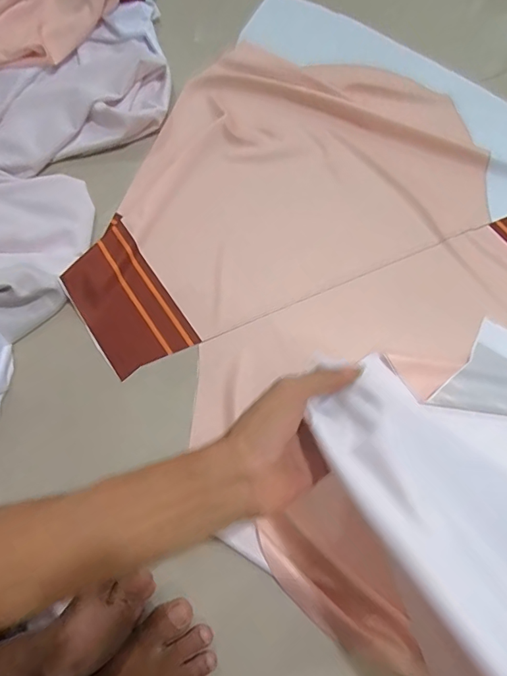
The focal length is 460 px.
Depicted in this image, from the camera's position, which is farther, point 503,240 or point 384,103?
point 384,103

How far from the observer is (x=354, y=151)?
603 millimetres

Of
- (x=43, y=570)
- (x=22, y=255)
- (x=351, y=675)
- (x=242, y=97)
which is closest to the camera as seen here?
(x=43, y=570)

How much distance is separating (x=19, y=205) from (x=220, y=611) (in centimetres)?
49.6

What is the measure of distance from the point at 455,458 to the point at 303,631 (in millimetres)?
215

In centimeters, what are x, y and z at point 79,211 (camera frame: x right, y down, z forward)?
(-20.4, -14.8, 54.5)

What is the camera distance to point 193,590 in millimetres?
432

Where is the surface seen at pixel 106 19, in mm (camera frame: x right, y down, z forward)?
(-215, -464, 677)

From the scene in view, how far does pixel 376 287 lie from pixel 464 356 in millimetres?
120

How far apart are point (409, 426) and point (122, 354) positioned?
1.016ft

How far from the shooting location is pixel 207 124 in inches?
23.48

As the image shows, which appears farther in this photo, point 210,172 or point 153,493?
point 210,172

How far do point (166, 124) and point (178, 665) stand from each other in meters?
0.607

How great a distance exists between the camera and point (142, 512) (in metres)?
0.276

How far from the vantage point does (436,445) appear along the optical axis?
457 millimetres

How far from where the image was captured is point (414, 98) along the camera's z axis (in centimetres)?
62.8

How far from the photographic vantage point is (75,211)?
54.1 cm

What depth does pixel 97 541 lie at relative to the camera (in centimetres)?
26.7

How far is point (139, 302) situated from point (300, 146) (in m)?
0.291

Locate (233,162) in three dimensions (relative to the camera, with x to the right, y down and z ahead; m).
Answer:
(-0.025, -0.220, 0.582)

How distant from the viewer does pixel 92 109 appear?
1.937 feet

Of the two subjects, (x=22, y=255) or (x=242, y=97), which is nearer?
(x=22, y=255)

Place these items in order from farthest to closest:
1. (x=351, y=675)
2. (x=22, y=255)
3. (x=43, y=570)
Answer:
(x=22, y=255) → (x=351, y=675) → (x=43, y=570)
